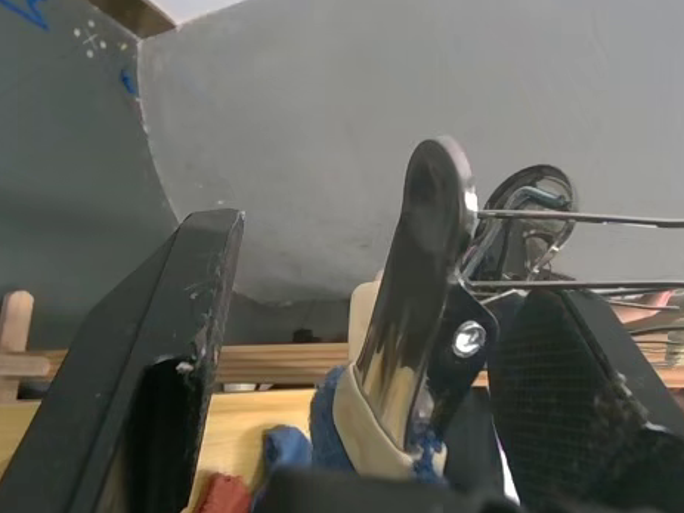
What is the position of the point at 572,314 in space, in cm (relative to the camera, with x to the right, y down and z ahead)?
(3.2, 0.8, 8.3)

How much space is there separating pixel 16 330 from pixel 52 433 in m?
0.922

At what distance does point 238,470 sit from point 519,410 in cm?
34.3

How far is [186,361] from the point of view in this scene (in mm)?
62

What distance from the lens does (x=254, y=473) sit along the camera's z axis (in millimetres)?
417

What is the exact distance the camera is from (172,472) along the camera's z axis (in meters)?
0.068

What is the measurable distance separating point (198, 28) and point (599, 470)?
114.2 centimetres

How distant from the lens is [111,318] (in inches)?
2.64

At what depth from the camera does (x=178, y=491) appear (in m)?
0.070

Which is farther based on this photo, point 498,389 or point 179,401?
point 498,389

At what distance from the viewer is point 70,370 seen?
6.1cm

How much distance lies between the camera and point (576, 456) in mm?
74

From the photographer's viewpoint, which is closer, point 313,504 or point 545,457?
point 313,504

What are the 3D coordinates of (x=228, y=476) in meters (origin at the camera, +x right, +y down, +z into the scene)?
(-0.073, 0.141, 0.379)

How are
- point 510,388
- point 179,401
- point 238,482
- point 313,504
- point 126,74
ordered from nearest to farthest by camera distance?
point 313,504 → point 179,401 → point 510,388 → point 238,482 → point 126,74

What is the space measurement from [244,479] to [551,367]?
357 mm

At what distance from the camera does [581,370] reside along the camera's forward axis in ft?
0.252

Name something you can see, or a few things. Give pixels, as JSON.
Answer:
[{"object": "metal clip", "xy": [432, 268]}]
